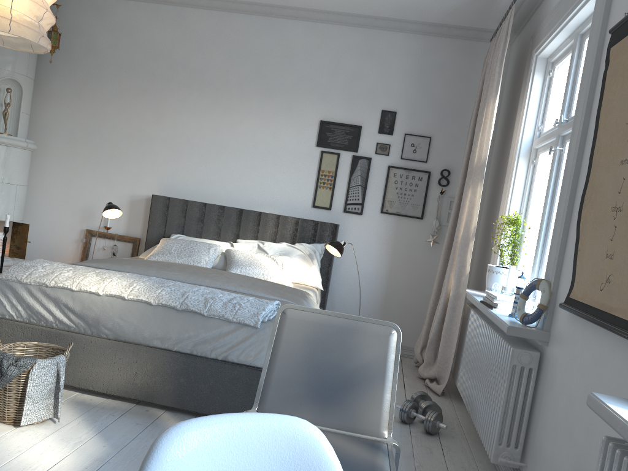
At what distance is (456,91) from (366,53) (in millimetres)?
838

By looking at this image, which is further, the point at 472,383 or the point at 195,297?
the point at 472,383

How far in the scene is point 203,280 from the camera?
3467 mm

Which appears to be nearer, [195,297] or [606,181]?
[606,181]

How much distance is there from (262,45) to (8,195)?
2526 millimetres

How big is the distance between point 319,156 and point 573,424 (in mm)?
3253

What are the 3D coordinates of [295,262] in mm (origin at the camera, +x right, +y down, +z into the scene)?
(-150, 139, 4370)

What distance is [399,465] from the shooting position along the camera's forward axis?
2562 millimetres

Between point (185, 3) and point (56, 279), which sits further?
point (185, 3)

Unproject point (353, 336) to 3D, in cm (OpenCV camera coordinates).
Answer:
(13, 30, 178)

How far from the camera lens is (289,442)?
75 cm

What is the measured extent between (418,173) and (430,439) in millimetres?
2412

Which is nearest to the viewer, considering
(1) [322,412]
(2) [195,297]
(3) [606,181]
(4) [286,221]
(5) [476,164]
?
(1) [322,412]

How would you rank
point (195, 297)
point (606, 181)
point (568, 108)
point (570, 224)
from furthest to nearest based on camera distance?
point (568, 108)
point (195, 297)
point (570, 224)
point (606, 181)

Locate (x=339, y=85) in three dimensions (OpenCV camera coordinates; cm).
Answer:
(22, -139, 473)

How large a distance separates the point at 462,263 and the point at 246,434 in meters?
3.17

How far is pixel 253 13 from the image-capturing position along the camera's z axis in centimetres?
478

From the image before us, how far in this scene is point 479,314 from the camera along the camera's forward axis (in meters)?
3.36

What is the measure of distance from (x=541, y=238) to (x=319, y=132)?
2.29 metres

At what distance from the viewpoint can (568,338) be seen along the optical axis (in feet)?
7.20

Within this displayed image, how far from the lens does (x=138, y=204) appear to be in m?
5.00

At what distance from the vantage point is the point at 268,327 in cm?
270

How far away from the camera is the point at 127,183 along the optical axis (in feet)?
16.4
